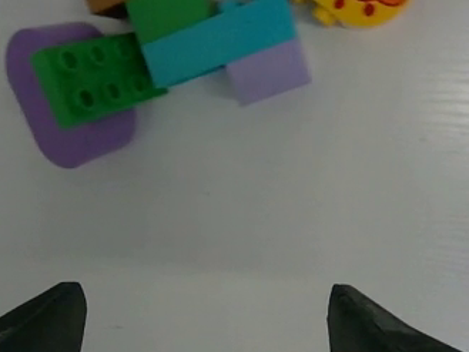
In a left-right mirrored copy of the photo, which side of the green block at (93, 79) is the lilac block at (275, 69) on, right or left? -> left
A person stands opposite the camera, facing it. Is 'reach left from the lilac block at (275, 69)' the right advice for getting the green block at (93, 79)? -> no
